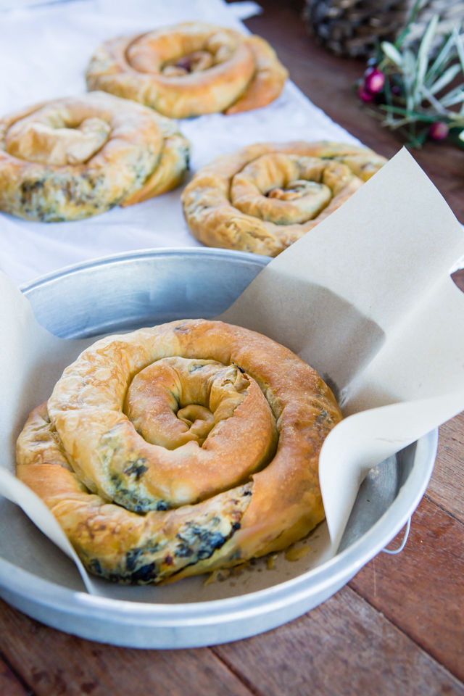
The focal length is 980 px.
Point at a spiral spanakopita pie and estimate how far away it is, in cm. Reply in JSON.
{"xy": [180, 450], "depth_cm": 48.0}
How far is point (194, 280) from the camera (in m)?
0.615
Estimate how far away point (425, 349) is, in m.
0.509
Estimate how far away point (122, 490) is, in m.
0.475
